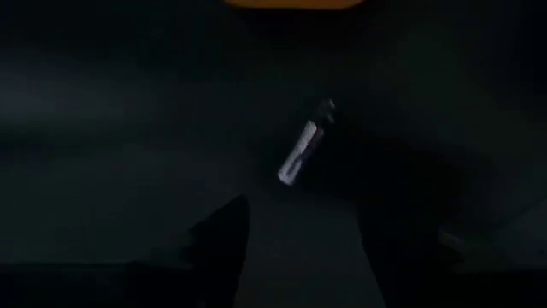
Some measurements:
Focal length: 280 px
How far forward, along the gripper's axis, is the silver battery seen at (303, 154) from the tips of the jaws?
(A) 5.5 cm
(B) 3.6 cm
(C) 8.3 cm
(D) 2.4 cm
B
In the gripper frame, what's the up/down move from the current aim to the silver battery seen at (303, 154) (centimeters)?
Up 0.7 cm
For the silver battery seen at (303, 154), what's the left/right correction for the gripper (centimeters)?
Right 0.3 cm
